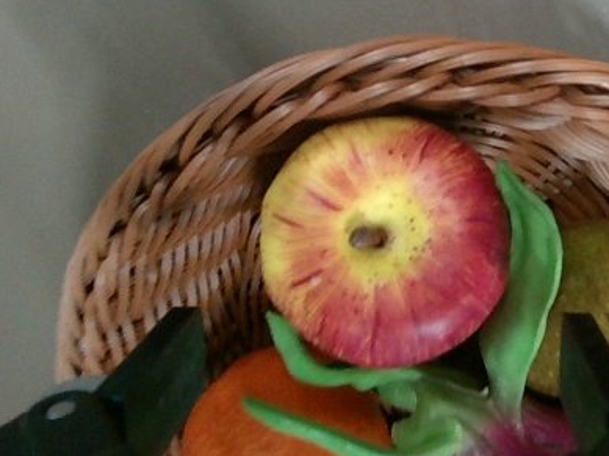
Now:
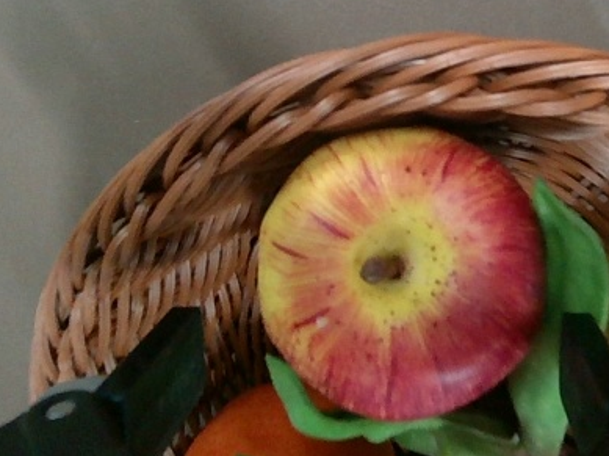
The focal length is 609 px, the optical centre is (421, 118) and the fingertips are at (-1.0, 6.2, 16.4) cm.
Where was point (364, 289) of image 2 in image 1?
[352, 254]
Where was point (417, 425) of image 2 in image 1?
[398, 375]
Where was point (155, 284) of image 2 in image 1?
[168, 255]
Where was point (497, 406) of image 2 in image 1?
[471, 366]
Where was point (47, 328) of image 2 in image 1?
[74, 290]
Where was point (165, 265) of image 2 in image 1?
[177, 237]
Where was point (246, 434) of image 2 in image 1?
[248, 389]
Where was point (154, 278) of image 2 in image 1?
[167, 249]
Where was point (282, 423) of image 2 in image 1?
[279, 378]
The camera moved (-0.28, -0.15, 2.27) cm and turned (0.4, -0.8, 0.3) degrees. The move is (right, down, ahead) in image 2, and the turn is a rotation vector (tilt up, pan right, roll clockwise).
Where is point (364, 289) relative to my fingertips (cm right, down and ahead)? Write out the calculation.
In image 1: (352, 254)
Lens distortion: small
With the camera's turn undone = (352, 254) rotated by (-0.4, 0.8, -0.3) degrees = (361, 259)
Parallax in y = 259 - 289 = -30 px
Pixels from centre = 259 - 118 = 141 px
Depth = (focal length * move down - pixels from centre * move ahead) / parallax = (609 * (-0.15) - 141 * 2.27) / (-30) = (-91.35 - 320.07) / (-30) = -411.42 / (-30) = 13.7 cm
Right of the camera = (x - centre x) * depth / focal length = (364 - 421) * 13.7 / 609 = -1.3 cm
Down from the camera = (y - centre y) * depth / focal length = (289 - 118) * 13.7 / 609 = 3.8 cm
From the fingertips = (right, down, depth) - fingertips = (-1.3, 3.8, 13.7) - (-1.0, 6.2, 16.4) = (-0.3, -2.4, -2.7) cm
If I closed now, would that point be between the fingertips? no
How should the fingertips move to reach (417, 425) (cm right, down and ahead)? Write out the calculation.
In image 1: (398, 375)
Lens distortion: small
With the camera's turn undone = (398, 375) rotated by (-0.4, 0.8, -0.3) degrees = (408, 380)
Parallax in y = 380 - 425 = -45 px
Pixels from centre = 380 - 118 = 262 px
Depth = (focal length * move down - pixels from centre * move ahead) / parallax = (609 * (-0.15) - 262 * 2.27) / (-45) = (-91.35 - 594.74) / (-45) = -686.09 / (-45) = 15.2 cm
Right of the camera = (x - centre x) * depth / focal length = (417 - 421) * 15.2 / 609 = -0.1 cm
Down from the camera = (y - centre y) * depth / focal length = (425 - 118) * 15.2 / 609 = 7.7 cm
From the fingertips = (right, down, depth) - fingertips = (-0.1, 7.7, 15.2) - (-1.0, 6.2, 16.4) = (0.9, 1.5, -1.2) cm
If I closed now, would that point be between the fingertips? maybe
